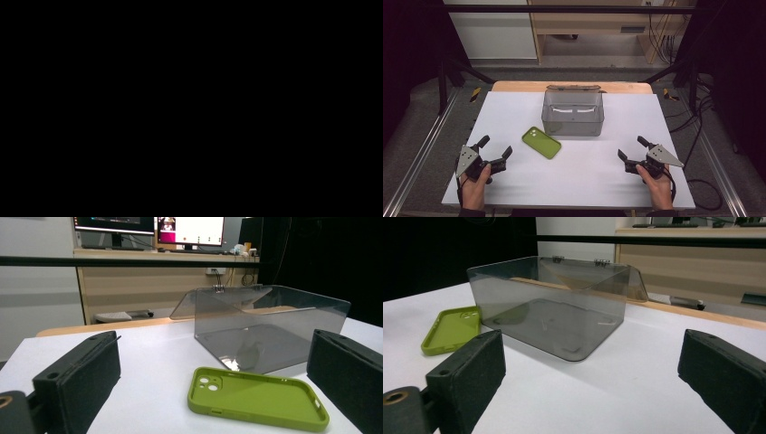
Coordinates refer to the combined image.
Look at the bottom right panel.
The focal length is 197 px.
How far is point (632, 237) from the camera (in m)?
1.066
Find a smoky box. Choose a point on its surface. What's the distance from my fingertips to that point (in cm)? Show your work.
Where the fingertips would meet: at (589, 336), depth ≈ 11.2 cm
Smoky box: at (550, 314), depth ≈ 23.8 cm
Forward = object depth - fingertip depth = 23.8 - 11.2 = 12.6 cm
Right of the fingertips ≈ -3.7 cm
Down from the fingertips ≈ -2.0 cm
Distance = √(forward² + right² + down²) = √(12.6² + (-3.7)² + (-2.0)²) = 13.3 cm
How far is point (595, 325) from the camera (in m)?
0.261
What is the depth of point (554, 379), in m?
0.231
